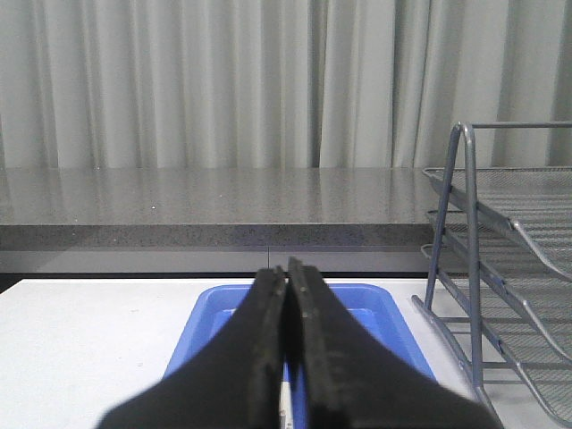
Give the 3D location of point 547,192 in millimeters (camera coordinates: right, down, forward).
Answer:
(384, -3, 651)

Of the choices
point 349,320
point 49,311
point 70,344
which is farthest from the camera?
point 49,311

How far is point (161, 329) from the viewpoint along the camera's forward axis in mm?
585

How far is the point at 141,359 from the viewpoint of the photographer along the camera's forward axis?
519mm

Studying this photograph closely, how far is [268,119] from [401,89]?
39.6 centimetres

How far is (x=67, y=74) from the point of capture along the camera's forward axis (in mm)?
1284

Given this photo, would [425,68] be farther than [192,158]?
No

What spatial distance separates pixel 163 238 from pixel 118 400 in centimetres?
31.8

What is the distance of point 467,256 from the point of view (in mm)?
452

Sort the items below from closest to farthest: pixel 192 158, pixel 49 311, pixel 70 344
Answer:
1. pixel 70 344
2. pixel 49 311
3. pixel 192 158

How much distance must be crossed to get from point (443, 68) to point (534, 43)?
0.841ft

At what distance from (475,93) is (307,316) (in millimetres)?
1338

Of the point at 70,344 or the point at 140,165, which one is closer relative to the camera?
the point at 70,344

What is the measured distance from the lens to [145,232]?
2.402 feet

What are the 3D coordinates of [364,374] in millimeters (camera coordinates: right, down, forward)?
(12, 27, 67)

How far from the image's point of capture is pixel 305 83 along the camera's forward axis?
125.7 centimetres

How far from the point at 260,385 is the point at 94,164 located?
1437mm

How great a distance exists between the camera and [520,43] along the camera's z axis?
4.100 feet

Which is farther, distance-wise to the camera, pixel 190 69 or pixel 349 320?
pixel 190 69

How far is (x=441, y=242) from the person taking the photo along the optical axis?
1.840ft

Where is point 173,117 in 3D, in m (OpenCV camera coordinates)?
(-0.343, -0.234, 1.336)

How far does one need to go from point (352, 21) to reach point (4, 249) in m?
1.005

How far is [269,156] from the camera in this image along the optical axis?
1.327 meters
